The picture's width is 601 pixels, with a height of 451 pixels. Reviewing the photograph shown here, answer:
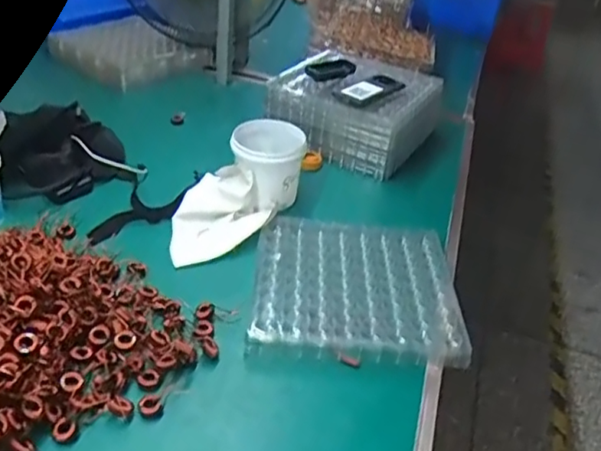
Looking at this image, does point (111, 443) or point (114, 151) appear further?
point (114, 151)

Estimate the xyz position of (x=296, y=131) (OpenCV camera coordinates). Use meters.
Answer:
(-0.006, -0.155, 0.988)

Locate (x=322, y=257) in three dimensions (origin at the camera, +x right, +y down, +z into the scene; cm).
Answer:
(3.4, 4.9, 90.5)

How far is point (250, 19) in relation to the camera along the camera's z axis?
56.35 inches

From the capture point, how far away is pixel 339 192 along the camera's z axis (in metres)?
1.157

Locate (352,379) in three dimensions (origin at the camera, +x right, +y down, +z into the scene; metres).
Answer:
(0.064, 0.190, 0.736)

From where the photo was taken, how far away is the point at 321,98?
1.138 m

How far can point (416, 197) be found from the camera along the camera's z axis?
3.653ft

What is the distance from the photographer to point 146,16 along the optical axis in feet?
4.704

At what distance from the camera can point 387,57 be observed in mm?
1395

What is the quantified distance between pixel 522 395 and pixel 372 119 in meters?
0.992

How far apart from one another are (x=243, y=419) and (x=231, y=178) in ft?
1.398

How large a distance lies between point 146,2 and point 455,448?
4.321ft

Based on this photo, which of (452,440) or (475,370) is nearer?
(452,440)

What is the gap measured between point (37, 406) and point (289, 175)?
52.5 cm

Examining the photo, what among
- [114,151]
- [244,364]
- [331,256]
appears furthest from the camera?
[114,151]

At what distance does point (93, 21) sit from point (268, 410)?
1.239m

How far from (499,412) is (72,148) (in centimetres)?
124.5

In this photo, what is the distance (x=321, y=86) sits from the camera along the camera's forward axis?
1154mm

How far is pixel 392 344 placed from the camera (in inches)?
29.43

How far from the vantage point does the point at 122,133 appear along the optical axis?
4.143 feet

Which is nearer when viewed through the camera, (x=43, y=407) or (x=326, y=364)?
(x=43, y=407)

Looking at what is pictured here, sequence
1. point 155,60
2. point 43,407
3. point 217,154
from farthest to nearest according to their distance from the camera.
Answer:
point 155,60 > point 217,154 > point 43,407
